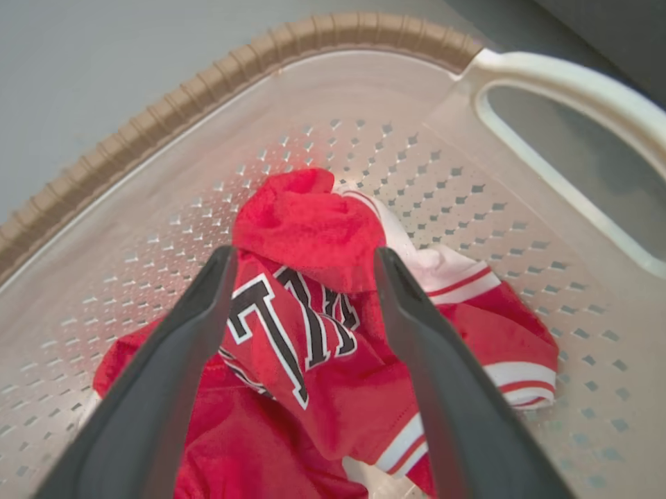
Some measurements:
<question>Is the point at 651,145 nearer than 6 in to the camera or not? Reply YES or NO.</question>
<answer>YES</answer>
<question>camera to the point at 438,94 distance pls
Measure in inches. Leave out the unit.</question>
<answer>5.2</answer>
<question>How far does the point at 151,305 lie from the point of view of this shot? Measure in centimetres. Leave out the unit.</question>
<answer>17.1</answer>
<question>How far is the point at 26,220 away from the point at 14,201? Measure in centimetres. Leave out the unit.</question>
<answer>22.1</answer>
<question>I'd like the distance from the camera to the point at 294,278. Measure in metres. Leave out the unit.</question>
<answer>0.162</answer>
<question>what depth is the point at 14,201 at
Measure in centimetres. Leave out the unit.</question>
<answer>23.4</answer>
